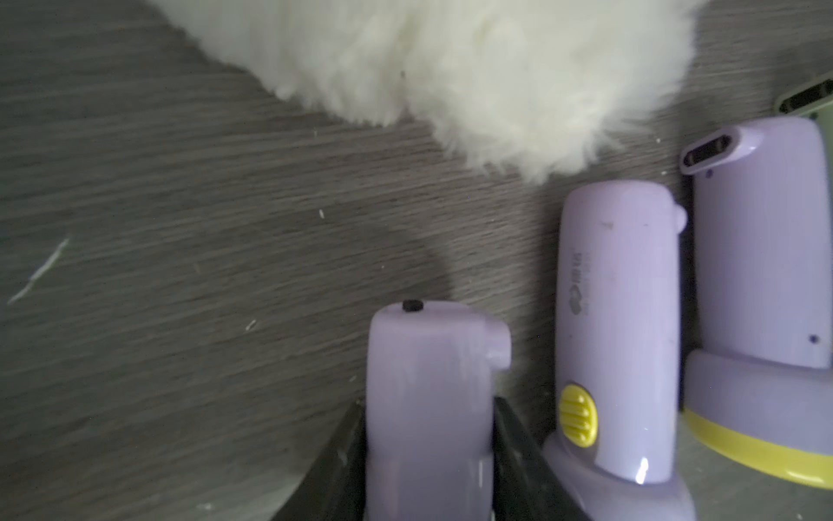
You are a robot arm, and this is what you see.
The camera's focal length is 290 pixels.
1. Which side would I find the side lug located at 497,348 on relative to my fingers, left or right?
Right.
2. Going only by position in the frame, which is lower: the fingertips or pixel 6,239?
The fingertips.
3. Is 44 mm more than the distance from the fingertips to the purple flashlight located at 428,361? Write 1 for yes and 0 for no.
1
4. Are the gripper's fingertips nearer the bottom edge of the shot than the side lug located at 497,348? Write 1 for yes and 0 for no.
1.
